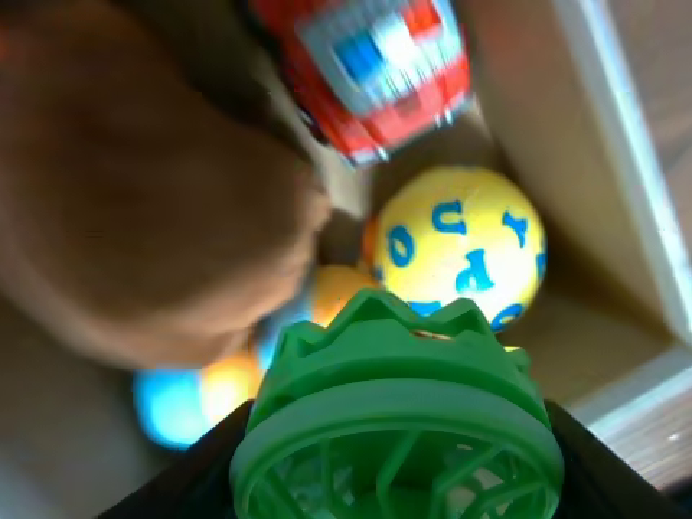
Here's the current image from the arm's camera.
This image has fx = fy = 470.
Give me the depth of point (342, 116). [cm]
14.3 centimetres

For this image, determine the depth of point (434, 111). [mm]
148 millimetres

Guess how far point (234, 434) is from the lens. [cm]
7.9 centimetres

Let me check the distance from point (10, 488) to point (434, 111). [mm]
261 millimetres

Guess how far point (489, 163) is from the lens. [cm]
19.6 centimetres

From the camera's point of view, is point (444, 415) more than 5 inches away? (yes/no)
No

